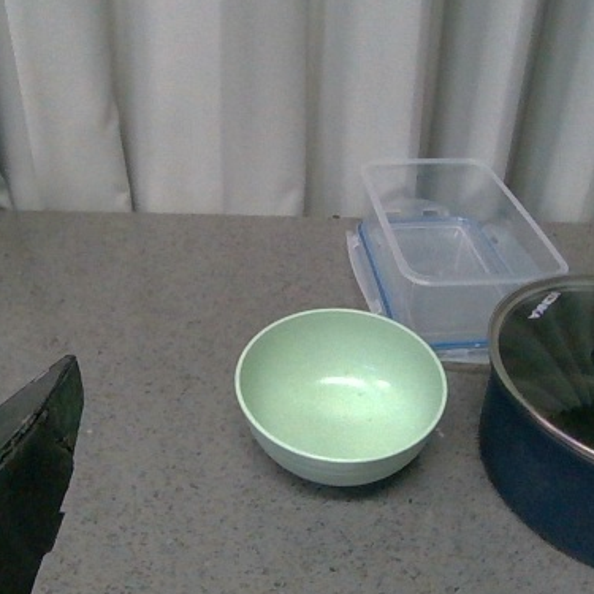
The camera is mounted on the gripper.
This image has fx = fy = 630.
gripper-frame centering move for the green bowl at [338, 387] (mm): right by 34 and down by 258
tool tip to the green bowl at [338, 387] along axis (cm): 26.3
